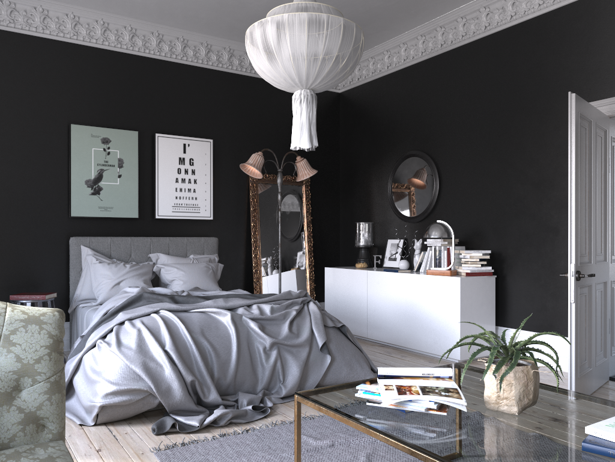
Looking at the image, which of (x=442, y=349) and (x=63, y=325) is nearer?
(x=63, y=325)

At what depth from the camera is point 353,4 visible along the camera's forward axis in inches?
236

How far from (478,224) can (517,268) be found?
27.4 inches

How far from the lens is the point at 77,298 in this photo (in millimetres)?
5815

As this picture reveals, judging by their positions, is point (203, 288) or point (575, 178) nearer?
point (575, 178)

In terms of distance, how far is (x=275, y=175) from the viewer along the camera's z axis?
753cm

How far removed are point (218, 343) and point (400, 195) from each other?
12.3 ft

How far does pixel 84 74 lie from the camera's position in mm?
6191

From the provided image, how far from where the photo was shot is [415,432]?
193 cm

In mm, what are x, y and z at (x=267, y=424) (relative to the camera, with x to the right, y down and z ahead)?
(-274, 1250, 3647)

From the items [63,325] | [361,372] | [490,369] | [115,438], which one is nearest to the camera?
[490,369]

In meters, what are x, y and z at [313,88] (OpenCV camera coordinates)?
(0.04, -1.00, 3.47)

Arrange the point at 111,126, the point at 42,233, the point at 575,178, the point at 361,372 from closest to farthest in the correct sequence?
the point at 575,178 → the point at 361,372 → the point at 42,233 → the point at 111,126

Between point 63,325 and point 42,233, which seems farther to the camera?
point 42,233

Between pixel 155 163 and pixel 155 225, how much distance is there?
766 millimetres

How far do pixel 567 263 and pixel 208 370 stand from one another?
11.5ft

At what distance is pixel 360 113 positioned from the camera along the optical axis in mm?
7782

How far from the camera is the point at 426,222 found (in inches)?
263

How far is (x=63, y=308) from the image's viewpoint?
6072mm

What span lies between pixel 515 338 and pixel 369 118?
5.79 m

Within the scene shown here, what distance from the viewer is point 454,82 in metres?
6.29

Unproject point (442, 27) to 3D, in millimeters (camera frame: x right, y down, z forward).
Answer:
(1607, -2550, 6348)

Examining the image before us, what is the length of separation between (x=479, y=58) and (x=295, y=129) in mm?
3477
